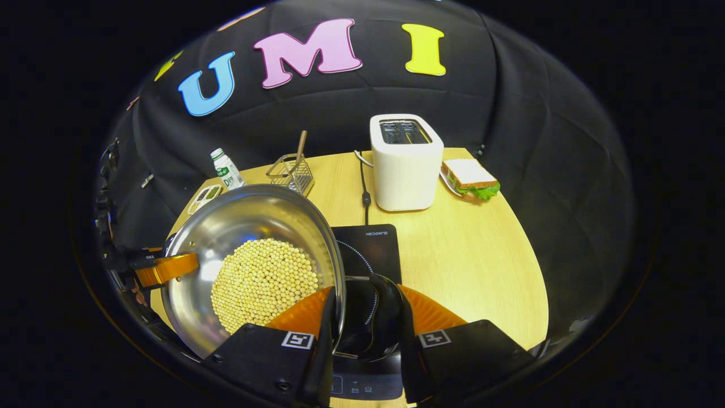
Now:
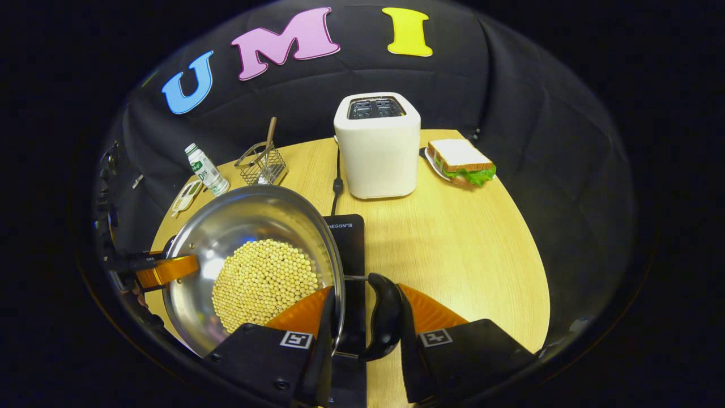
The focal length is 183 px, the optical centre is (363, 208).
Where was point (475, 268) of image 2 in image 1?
[482, 269]
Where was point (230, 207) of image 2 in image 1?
moved
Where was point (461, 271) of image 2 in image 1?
[470, 272]
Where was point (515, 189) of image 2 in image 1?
[517, 202]
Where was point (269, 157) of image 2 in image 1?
[299, 168]
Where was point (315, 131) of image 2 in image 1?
[336, 145]
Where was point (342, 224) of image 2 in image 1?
[376, 232]
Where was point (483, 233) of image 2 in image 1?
[488, 241]
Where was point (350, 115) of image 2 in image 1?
[383, 139]
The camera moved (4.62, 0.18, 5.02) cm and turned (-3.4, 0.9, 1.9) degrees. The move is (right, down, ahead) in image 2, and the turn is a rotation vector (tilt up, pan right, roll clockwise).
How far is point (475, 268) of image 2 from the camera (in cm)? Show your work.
Same point in image 1: (482, 269)
Lens distortion: too large to triangulate
Depth: about 21.7 cm
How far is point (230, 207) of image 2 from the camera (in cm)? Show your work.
Same point in image 1: it moved, so can't triangulate
Depth: about 20.4 cm
